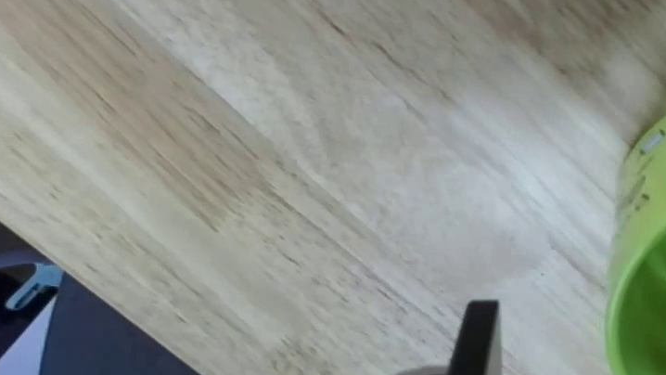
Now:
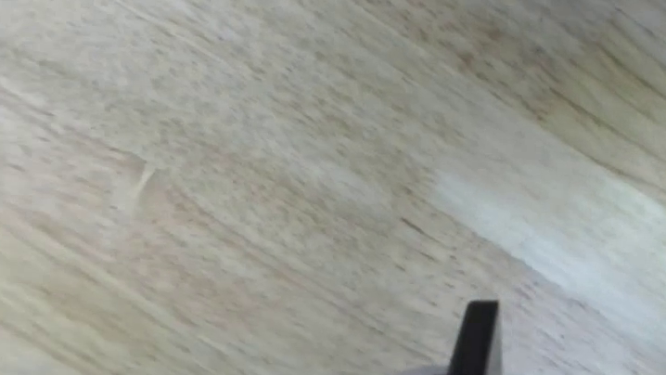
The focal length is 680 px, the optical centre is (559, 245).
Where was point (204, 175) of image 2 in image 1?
out of view
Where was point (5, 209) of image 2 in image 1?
out of view
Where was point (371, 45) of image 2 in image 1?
out of view
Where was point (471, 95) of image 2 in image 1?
out of view
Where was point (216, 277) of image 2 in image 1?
out of view
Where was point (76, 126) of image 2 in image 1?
out of view
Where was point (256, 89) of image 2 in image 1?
out of view
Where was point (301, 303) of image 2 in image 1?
out of view
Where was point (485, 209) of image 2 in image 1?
out of view
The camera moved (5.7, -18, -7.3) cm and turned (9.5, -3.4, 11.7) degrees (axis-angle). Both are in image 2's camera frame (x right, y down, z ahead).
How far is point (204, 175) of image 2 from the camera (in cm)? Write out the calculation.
In image 1: out of view, so can't triangulate
Depth ≈ 27.8 cm
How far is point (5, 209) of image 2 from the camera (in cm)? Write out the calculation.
In image 1: out of view, so can't triangulate
Depth ≈ 28.9 cm
